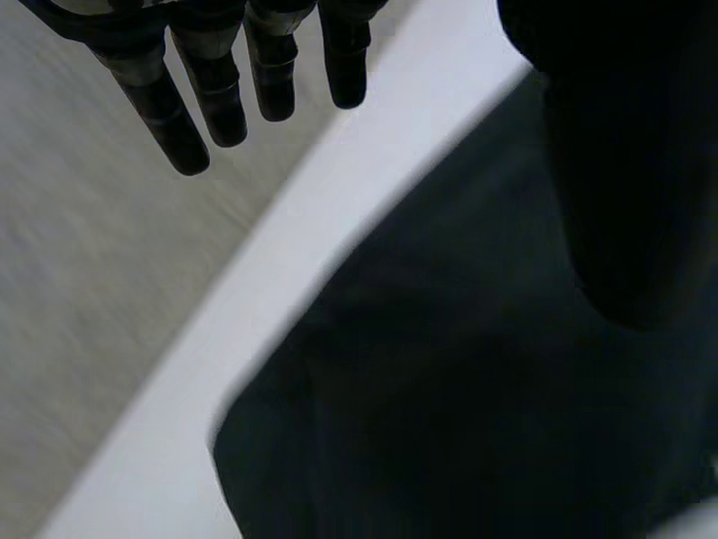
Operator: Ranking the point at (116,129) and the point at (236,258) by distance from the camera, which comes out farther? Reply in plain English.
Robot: For the point at (116,129) versus the point at (236,258), the deeper object is the point at (236,258).
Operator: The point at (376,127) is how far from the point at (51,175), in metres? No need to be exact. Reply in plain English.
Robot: The distance separating the point at (51,175) and the point at (376,127) is roughly 0.38 m.
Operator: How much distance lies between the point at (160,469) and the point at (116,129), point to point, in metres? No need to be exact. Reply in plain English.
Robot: The estimated distance from the point at (116,129) to the point at (160,469) is 0.36 m.
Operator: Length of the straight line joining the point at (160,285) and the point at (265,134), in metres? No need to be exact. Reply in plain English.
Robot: As the crow flies, the point at (160,285) to the point at (265,134) is 0.25 m.
